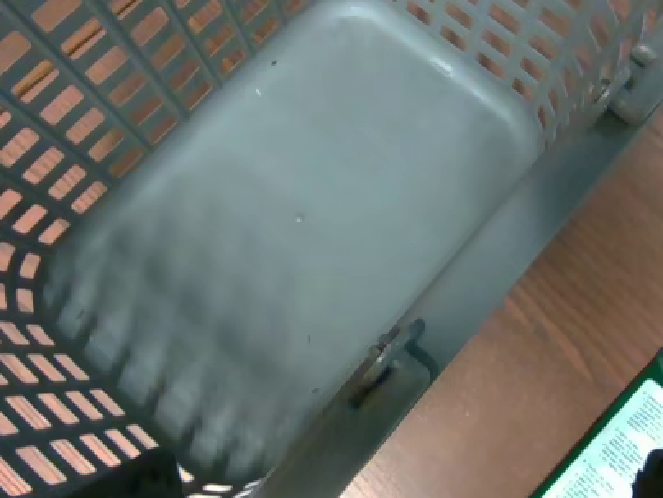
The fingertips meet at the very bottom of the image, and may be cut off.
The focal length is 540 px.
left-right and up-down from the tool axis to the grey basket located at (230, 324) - 13 cm to the left, then 13 cm down.
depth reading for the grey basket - 40 cm.
